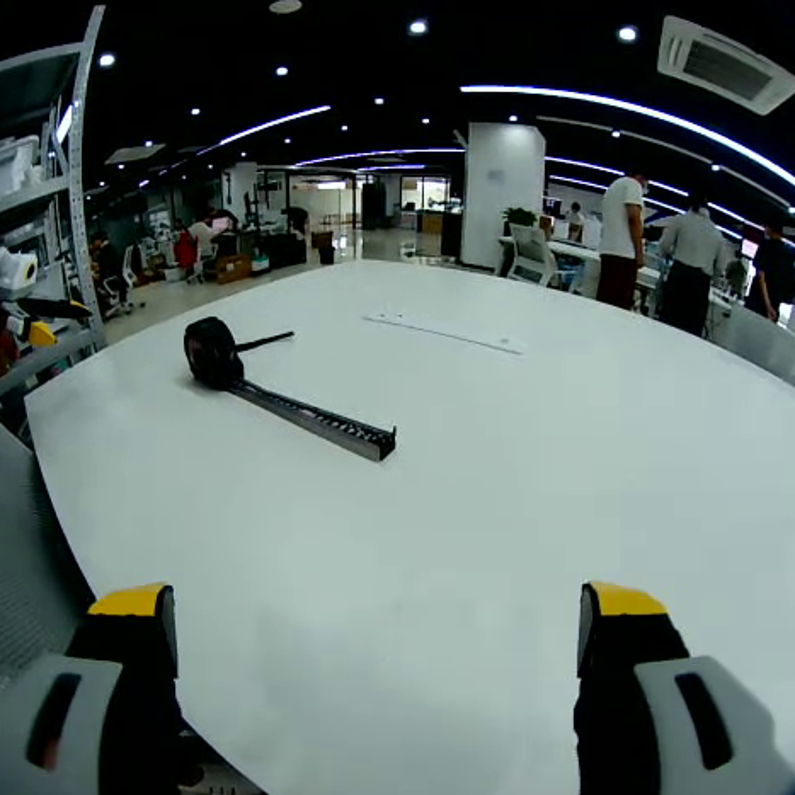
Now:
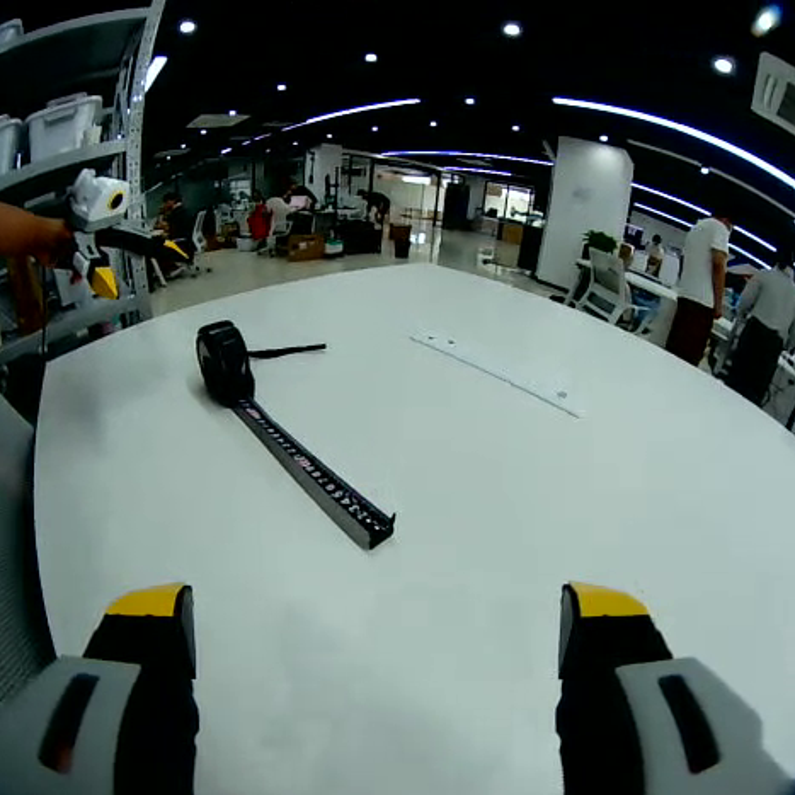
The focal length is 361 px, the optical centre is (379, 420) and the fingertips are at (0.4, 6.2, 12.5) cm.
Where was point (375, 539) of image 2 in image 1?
[384, 450]
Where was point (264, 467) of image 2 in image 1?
[272, 427]
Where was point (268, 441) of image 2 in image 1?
[270, 406]
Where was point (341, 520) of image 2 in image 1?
[352, 446]
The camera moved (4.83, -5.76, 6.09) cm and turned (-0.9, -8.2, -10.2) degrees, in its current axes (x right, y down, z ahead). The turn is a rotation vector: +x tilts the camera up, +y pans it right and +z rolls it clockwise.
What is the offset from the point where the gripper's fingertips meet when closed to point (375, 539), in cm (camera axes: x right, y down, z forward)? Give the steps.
Match in image 1: (384, 450)
Lens distortion: small
With the camera's turn undone = (384, 450) rotated by (0.9, 8.2, 10.2) degrees = (431, 450)
Disparity in y = 450 - 539 = -89 px
Pixels from centre = 450 - 420 = 30 px
Depth = (focal length × move down - pixels from centre × move ahead) / disparity = (361 × (-5.76) - 30 × 6.09) / (-89) = (-2079.36 - 182.7) / (-89) = -2262.06 / (-89) = 25.4 cm
Right of the camera ≈ -0.3 cm
Down from the camera ≈ 8.6 cm
Offset = (right, down, depth) - fingertips = (-0.3, 8.6, 25.4) - (0.4, 6.2, 12.5) = (-0.7, 2.4, 12.9) cm
If I closed now, would that point be between the fingertips? no
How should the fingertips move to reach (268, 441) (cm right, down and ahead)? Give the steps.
Match in image 1: (270, 406)
Lens distortion: small
With the camera's turn undone = (270, 406) rotated by (0.9, 8.2, 10.2) degrees = (329, 387)
Disparity in x = 329 - 268 = 61 px
Pixels from centre = 329 - 379 = -50 px
Depth = (focal length × move right - pixels from centre × move ahead) / disparity = (361 × 4.83 - (-50) × 6.09) / 61 = (1743.63 - (-304.5)) / 61 = 2048.13 / 61 = 33.6 cm
Right of the camera ≈ -10.7 cm
Down from the camera ≈ 2.0 cm
Offset = (right, down, depth) - fingertips = (-10.7, 2.0, 33.6) - (0.4, 6.2, 12.5) = (-11.1, -4.2, 21.1) cm
If I closed now, would that point be between the fingertips? no
